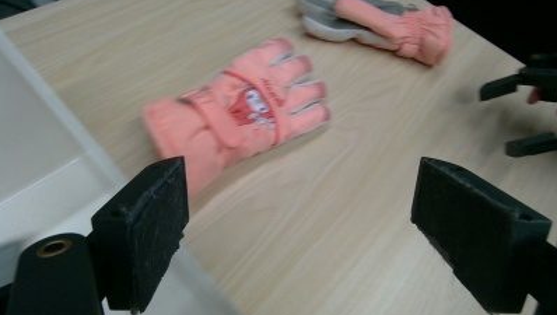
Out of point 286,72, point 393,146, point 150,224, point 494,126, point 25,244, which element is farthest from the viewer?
point 494,126

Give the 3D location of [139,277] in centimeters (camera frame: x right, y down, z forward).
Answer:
(-3.0, 2.6, 6.5)

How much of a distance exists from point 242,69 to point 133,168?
139 millimetres

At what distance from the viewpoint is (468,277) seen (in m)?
0.07

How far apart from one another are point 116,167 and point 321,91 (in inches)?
8.71

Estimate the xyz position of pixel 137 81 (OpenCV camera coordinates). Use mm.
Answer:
(-152, -82, 323)

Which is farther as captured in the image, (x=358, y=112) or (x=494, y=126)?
(x=494, y=126)

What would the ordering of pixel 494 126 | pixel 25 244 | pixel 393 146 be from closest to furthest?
pixel 25 244, pixel 393 146, pixel 494 126

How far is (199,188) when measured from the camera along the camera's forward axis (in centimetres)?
25.8

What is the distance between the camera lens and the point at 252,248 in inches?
10.29

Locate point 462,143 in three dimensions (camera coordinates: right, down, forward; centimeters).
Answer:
(22.2, -1.7, 36.7)

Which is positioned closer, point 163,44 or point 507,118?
point 163,44

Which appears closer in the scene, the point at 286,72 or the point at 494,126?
the point at 286,72

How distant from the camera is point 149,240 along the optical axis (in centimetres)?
6.8

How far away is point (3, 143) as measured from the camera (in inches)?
8.32

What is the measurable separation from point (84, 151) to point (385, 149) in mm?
305

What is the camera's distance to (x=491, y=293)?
6.8 cm

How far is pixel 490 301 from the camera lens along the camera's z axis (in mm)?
68

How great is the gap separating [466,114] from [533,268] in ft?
1.28

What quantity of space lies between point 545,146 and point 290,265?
278 millimetres

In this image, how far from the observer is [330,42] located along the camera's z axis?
414mm

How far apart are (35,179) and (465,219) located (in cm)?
30.4

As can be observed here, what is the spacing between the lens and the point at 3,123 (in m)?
0.20
